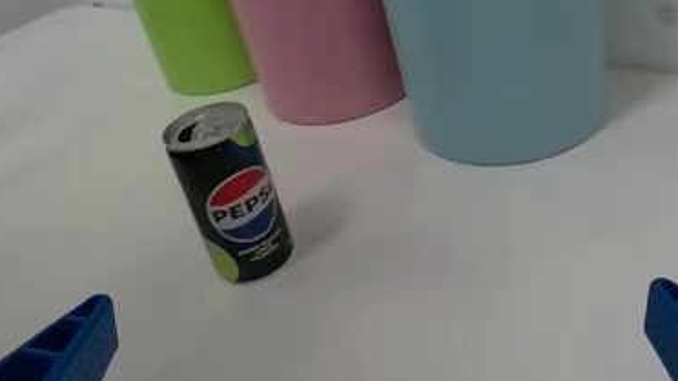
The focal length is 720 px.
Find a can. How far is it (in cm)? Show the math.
Pixel: (219, 163)
Opposite edges: (199, 109), (258, 277)
Apparent size = sqrt((258 - 199)**2 + (277 - 109)**2) = 178 px
Real size ~ 11.0 cm
Distance from the camera = focal length * real size / apparent size = 720 * 11.0 / 178 = 44.5 cm
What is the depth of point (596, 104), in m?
0.501
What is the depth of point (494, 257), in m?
0.417
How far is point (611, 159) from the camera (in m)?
0.477
